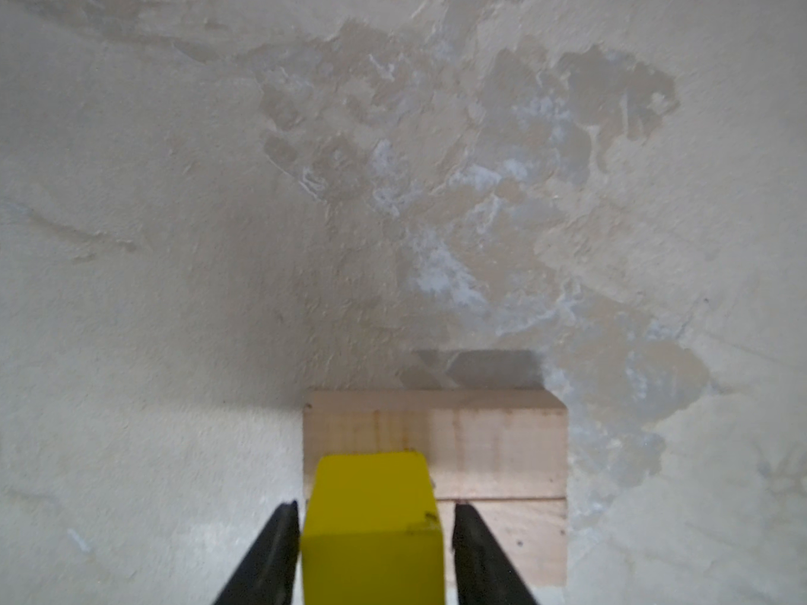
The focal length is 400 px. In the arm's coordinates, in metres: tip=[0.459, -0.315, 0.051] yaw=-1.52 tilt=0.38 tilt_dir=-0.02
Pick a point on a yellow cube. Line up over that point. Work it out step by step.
Yellow cube: at (373, 533)
Spot straight below the gripper: (373, 493)
Error right in the image ≈ 0.000 m
Error up in the image ≈ 0.001 m
Image right, in the arm's axes = (cos(yaw), sin(yaw)) = (cos(-1.52), sin(-1.52)) = (0.051, -0.999)
Image up, in the arm's axes = (-sin(yaw), cos(yaw)) = (0.999, 0.051)
Move = error right * image right + error up * image up = 0.000 * (0.051, -0.999) + 0.001 * (0.999, 0.051) = (0.001, 0.000) m
Goal = tip + move = (0.459, -0.315) + (0.001, 0.000) = (0.460, -0.315) m
Length of the move = sqrt(0.001^2 + 0.000^2) = 0.001 m
Lined up to begin with (within 0.02 m)? 0.001 < 0.02, so yes
